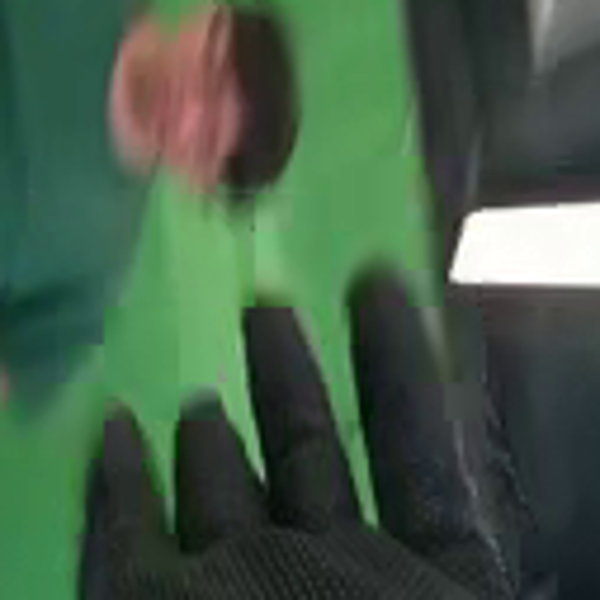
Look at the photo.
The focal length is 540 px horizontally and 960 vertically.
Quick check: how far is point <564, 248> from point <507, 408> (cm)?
40.7
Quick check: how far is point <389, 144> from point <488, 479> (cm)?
113.7
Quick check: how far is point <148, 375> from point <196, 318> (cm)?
11.9
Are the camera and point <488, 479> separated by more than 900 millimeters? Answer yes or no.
yes
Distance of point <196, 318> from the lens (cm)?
112.4
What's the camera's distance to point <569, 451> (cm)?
177.1
